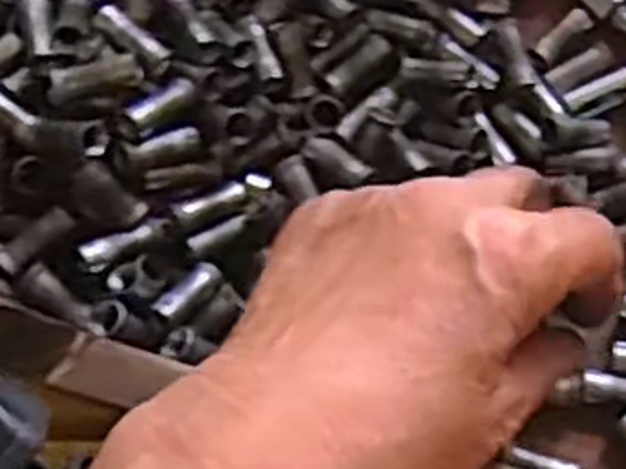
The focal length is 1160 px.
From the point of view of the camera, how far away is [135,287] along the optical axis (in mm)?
367

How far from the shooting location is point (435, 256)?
0.281 m

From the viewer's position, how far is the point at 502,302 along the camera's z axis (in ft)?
0.909

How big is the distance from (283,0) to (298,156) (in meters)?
0.053

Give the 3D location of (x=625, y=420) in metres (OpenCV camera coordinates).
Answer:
(0.099, 0.060, 0.364)

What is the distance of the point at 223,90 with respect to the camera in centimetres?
38.8

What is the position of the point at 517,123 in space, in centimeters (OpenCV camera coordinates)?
(7.1, -3.9, 40.0)

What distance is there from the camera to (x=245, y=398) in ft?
0.899

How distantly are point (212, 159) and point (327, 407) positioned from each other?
13.9cm

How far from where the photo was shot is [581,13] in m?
0.401

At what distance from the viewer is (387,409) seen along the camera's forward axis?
267 millimetres

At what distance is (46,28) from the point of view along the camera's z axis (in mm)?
380

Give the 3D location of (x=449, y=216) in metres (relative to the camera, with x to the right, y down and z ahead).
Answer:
(0.034, -0.004, 0.286)

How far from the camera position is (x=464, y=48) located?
1.300 ft
